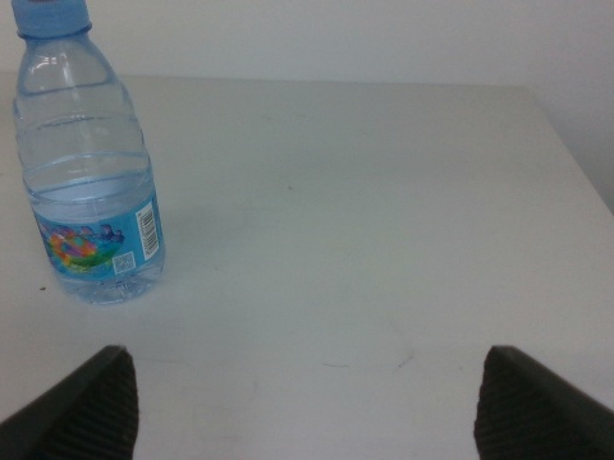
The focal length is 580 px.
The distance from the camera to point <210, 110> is 55 cm.
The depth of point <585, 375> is 30 cm.
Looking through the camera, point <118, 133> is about 29 cm away.
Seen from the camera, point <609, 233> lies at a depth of 41 cm.
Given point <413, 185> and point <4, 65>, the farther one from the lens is point <4, 65>.
